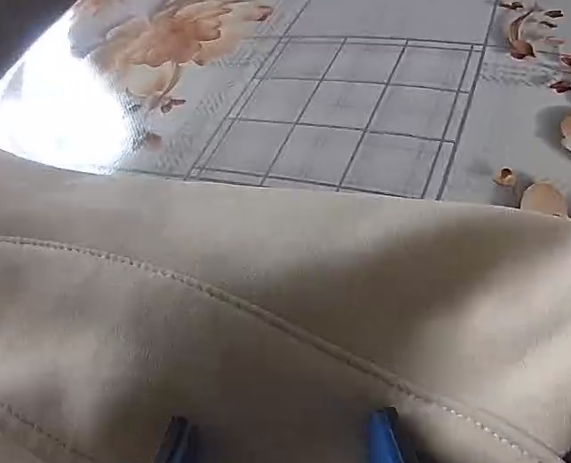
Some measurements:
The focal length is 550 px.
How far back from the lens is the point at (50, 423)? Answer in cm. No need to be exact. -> Close to 13 centimetres.
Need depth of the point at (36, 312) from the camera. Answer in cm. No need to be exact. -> Approximately 14 centimetres.
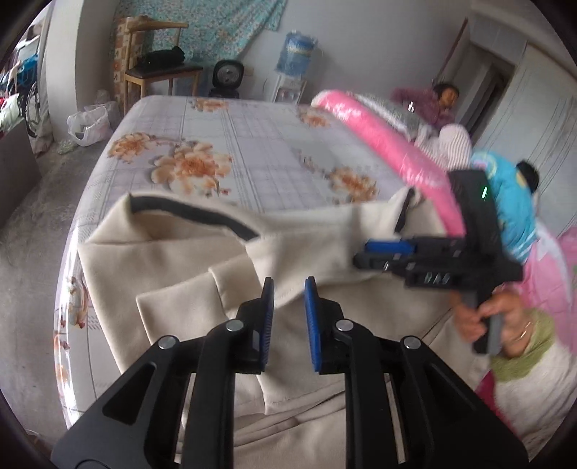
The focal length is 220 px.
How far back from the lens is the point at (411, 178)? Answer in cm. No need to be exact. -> Close to 47 centimetres.
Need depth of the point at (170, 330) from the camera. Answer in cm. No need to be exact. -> Approximately 13 centimetres.
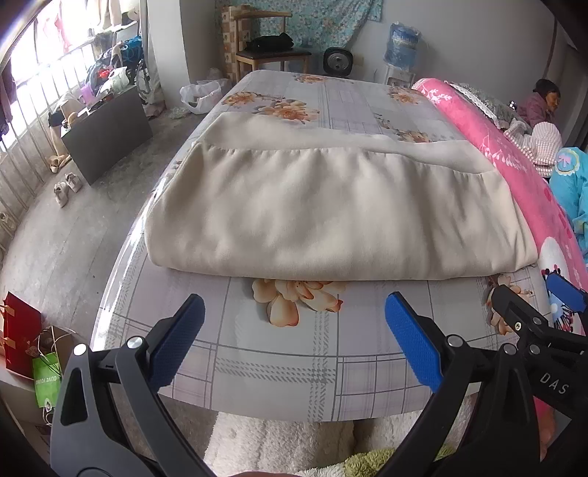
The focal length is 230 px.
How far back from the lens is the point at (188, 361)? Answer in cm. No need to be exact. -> Close to 15 centimetres.
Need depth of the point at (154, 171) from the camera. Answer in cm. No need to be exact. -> Approximately 98 centimetres.
